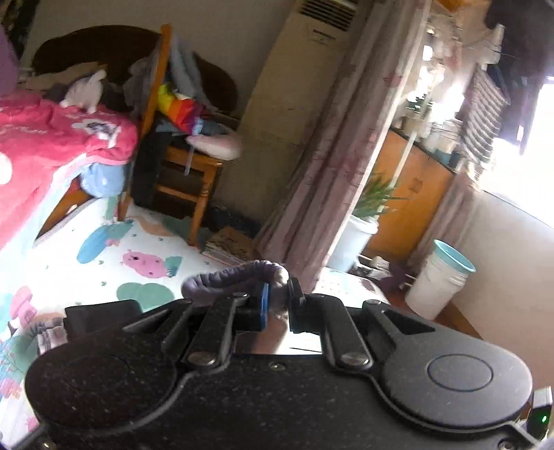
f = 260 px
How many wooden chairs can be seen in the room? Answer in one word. One
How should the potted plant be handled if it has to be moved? Hold the pot, not the leaves.
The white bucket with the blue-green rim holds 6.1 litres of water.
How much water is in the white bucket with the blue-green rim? The bucket holds 6.1 litres of water.
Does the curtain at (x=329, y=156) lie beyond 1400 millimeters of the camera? no
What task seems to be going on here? The gripper seems to be handling a soft, greyish-purple piece of fabric above the patterned mat.
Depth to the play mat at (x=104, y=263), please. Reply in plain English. The depth at the play mat at (x=104, y=263) is 773 millimeters.
